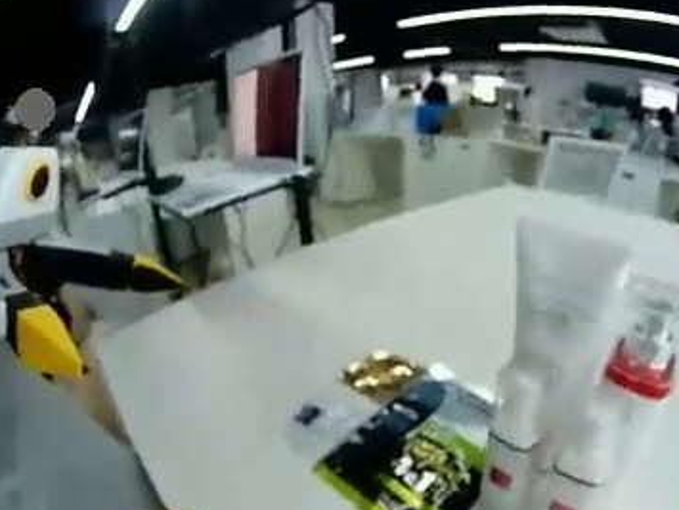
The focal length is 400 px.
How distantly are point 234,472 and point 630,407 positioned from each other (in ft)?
0.94

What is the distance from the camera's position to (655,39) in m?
2.97

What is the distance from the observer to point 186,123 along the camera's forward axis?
14.331ft

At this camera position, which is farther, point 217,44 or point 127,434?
point 217,44

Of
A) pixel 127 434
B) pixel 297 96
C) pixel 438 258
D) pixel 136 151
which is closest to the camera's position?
pixel 127 434

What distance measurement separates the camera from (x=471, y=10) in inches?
156.77

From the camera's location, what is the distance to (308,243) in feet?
3.30

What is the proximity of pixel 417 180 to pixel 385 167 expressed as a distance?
0.59 meters

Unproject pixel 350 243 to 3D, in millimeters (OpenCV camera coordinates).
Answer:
(21, -21, 760)

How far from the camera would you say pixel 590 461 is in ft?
0.47

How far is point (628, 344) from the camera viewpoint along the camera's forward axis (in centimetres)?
15.7

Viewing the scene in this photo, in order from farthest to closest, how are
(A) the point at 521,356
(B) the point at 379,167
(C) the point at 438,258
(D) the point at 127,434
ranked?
(B) the point at 379,167 > (C) the point at 438,258 > (D) the point at 127,434 > (A) the point at 521,356

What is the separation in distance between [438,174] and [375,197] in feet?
3.23

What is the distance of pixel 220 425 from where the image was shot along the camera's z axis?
340 millimetres

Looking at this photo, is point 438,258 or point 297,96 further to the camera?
point 297,96

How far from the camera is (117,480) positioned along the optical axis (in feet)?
0.86

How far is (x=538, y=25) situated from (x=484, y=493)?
16.465ft

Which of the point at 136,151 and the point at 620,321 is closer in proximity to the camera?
the point at 620,321

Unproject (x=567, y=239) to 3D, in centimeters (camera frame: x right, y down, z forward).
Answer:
(10.6, -1.1, 17.1)

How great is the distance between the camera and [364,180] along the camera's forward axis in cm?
375.9

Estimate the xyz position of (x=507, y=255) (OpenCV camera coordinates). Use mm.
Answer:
(281, -6, 642)

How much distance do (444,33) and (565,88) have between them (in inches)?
62.41

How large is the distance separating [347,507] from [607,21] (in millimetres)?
4991
